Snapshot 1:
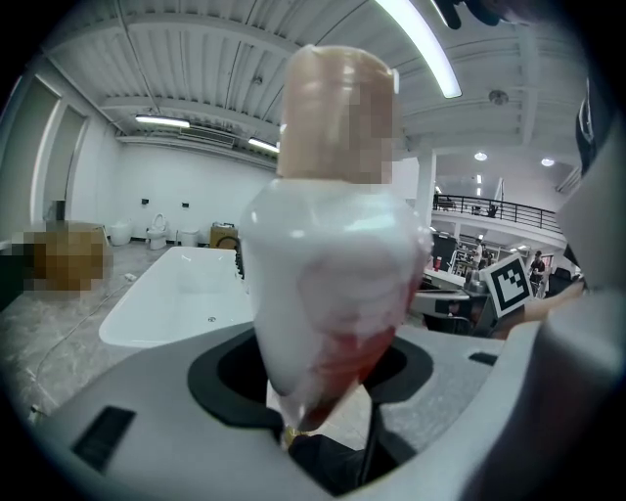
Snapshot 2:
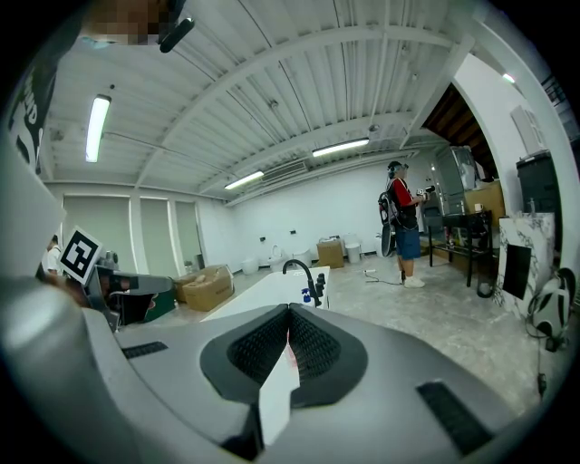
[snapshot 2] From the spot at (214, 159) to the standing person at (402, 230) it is 3.7 m.
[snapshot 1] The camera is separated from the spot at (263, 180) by 4.1 m.
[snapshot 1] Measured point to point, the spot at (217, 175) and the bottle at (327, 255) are 4.6 m apart.
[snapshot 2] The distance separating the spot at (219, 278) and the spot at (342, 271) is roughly 2.6 m.
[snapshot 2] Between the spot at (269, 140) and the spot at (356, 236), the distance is 3.2 m.
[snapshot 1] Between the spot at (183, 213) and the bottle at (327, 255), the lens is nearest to the bottle at (327, 255).
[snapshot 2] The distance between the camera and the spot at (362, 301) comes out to 1.6 m.
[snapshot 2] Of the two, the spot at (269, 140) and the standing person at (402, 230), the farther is the spot at (269, 140).
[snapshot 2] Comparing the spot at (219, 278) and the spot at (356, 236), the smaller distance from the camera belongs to the spot at (219, 278).
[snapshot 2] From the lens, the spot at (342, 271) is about 2.9 m away.
